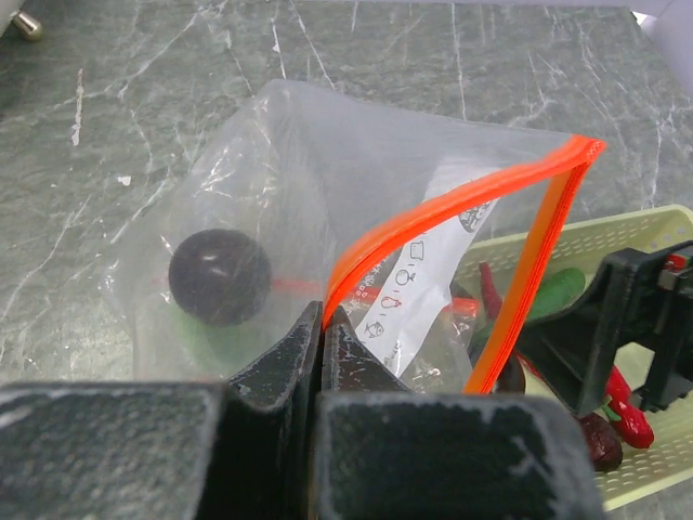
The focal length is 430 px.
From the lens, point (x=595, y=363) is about 23.0 cm away.
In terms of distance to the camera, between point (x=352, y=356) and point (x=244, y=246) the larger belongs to point (x=244, y=246).
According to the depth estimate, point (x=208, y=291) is 34.4 cm from the camera.
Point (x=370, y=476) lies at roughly 3.2 cm from the camera.
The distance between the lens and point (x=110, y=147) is 42.7 cm.
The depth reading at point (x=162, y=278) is 37.8 cm.
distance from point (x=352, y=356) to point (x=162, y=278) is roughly 32.7 cm
